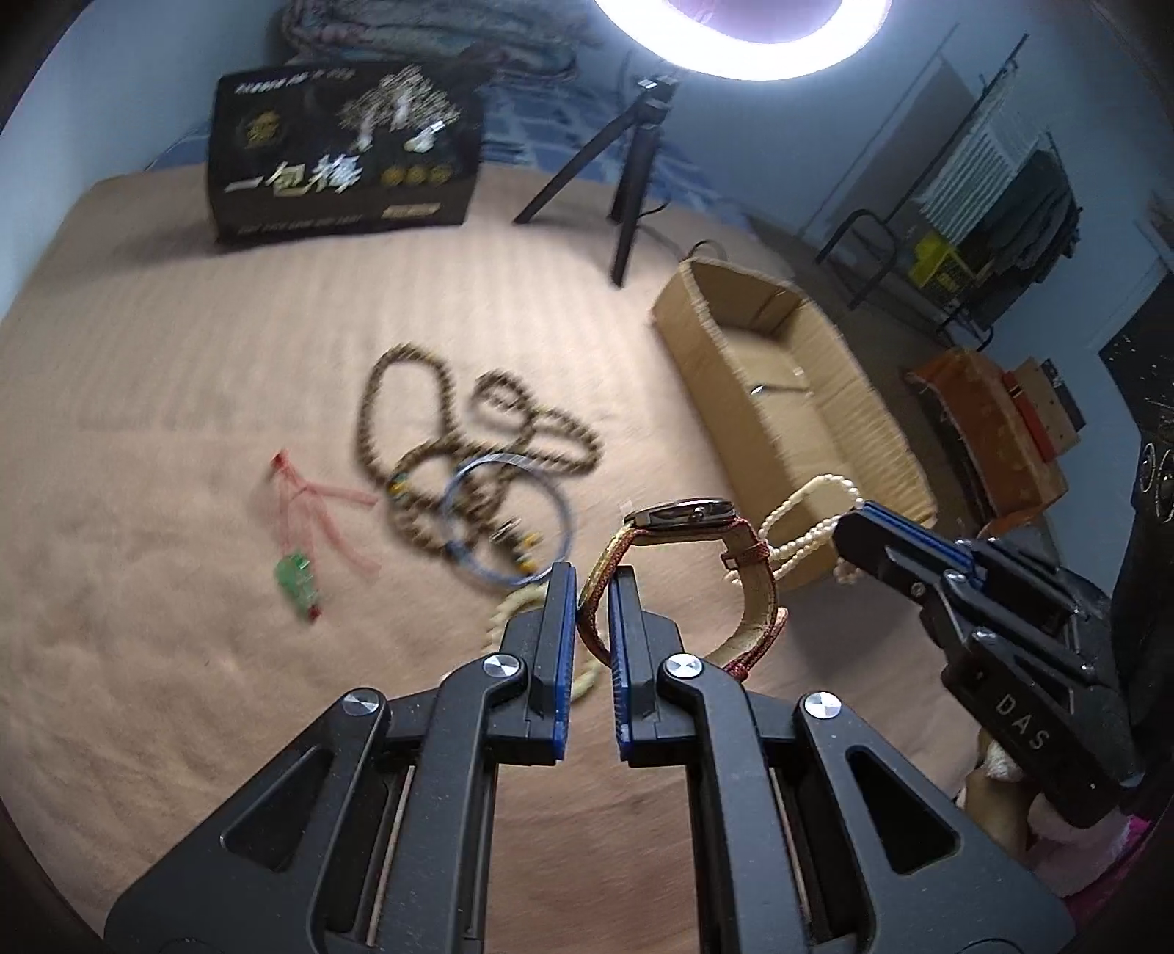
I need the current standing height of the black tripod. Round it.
Its top is 7 in up.

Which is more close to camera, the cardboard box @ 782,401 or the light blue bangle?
It looks like the light blue bangle is nearer.

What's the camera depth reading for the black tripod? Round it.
Estimated at 12 in.

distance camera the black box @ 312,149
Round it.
Close to 9 in.

